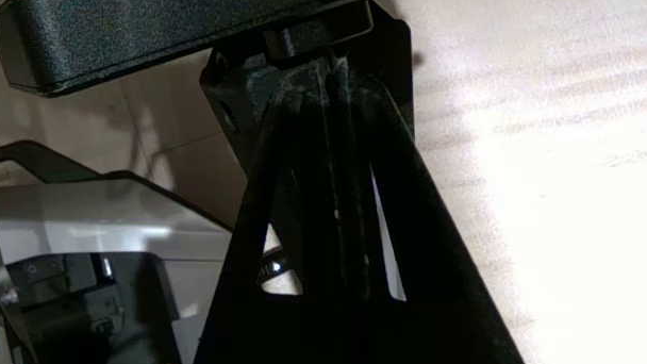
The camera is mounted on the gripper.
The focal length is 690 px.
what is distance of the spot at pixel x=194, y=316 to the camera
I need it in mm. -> Approximately 752 mm.
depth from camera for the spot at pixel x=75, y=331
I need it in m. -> It's 0.774 m away.
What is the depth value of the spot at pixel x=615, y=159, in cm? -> Around 26.6 cm.
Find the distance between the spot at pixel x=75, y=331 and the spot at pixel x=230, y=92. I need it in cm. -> I'd say 71.8 cm.
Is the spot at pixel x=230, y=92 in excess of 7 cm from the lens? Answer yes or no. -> Yes.
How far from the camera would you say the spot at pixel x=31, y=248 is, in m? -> About 0.740 m.
